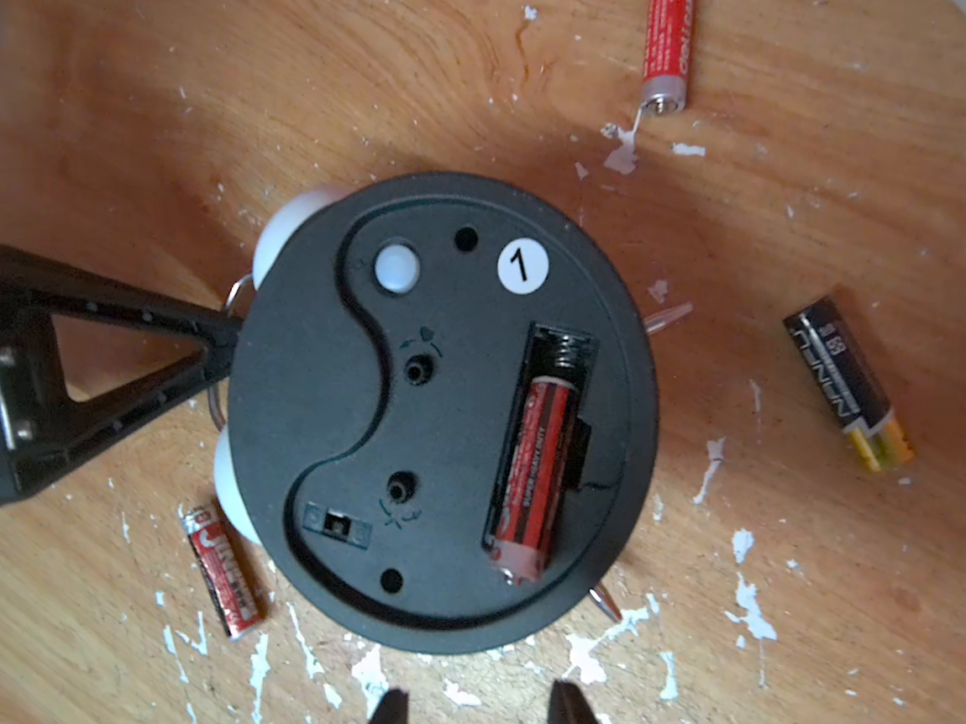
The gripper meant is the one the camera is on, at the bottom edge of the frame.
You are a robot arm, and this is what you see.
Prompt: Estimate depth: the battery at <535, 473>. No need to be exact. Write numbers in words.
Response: one hundred thirty-nine millimetres

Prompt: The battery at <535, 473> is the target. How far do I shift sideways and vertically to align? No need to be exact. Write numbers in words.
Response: right twelve millimetres, up ten millimetres

